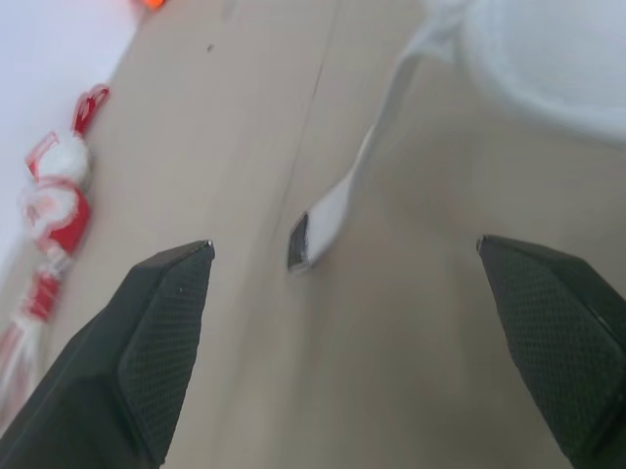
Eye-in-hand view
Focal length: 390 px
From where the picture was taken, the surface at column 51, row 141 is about 387 mm away.
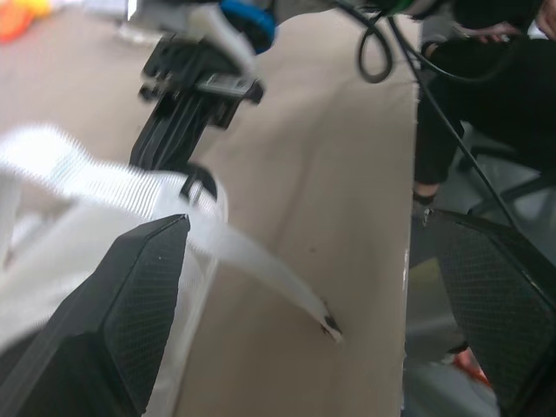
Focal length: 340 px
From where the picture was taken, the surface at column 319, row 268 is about 180 mm away.
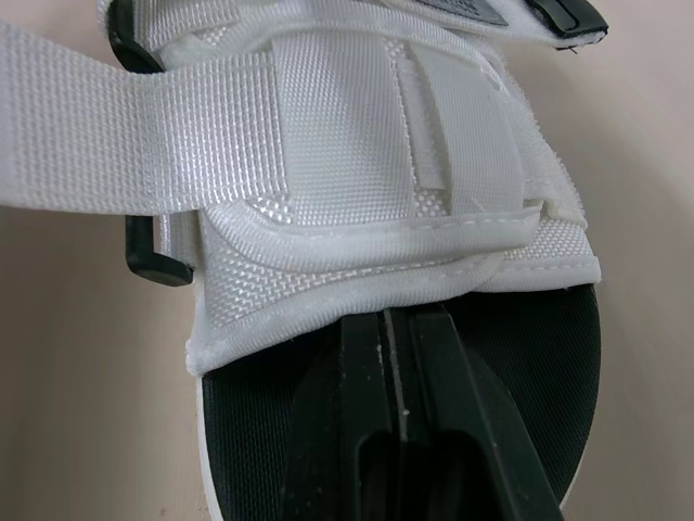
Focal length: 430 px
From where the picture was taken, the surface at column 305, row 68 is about 70 mm away.
